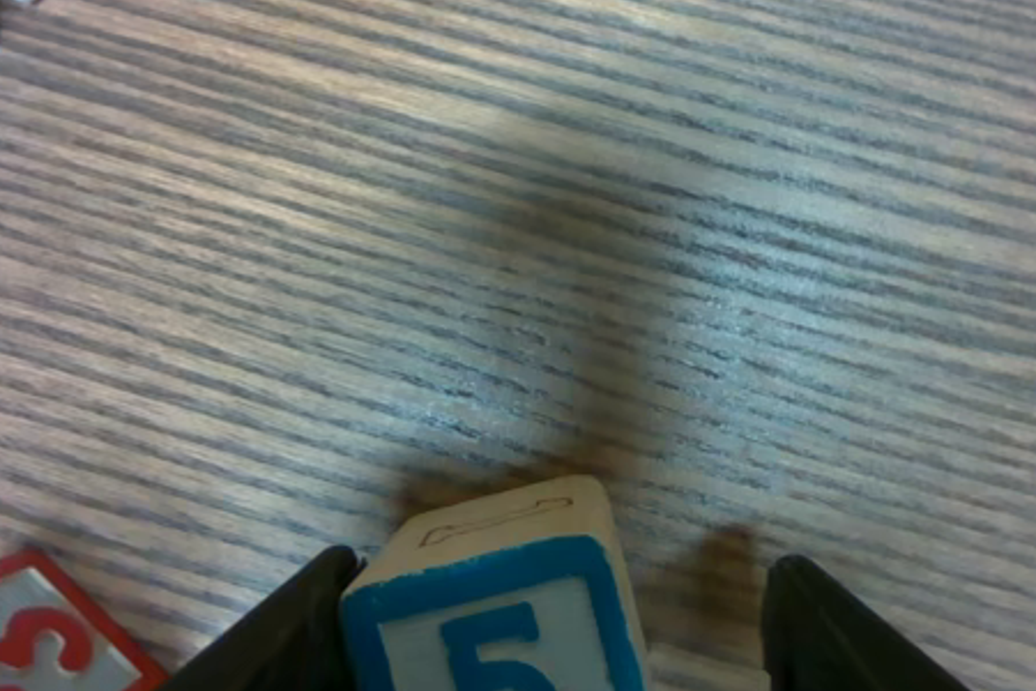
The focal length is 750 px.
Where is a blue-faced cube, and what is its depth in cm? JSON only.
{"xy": [486, 611], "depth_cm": 7.4}
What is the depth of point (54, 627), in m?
0.101
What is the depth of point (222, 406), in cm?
11.1
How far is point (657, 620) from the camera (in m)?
0.111
